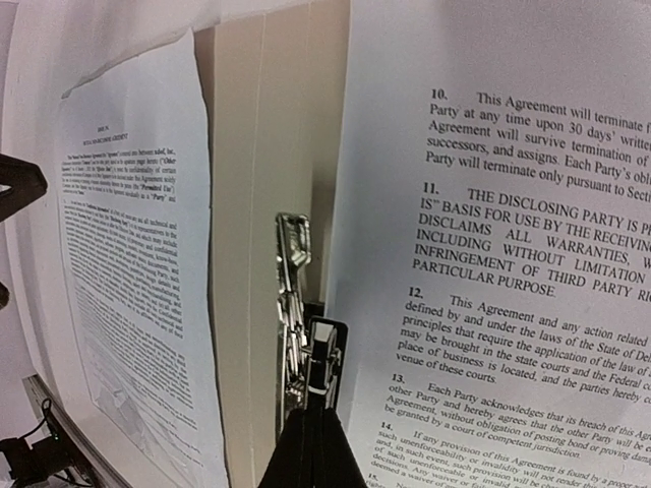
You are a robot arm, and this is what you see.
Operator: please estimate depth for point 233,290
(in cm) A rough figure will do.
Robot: 14 cm.
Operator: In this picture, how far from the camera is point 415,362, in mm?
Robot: 103 mm.
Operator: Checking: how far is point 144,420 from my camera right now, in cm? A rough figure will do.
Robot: 22 cm.
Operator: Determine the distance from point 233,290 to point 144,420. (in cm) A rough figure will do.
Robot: 17 cm.
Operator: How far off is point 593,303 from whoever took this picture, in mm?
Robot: 73 mm.
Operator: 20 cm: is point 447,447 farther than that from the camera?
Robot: No.
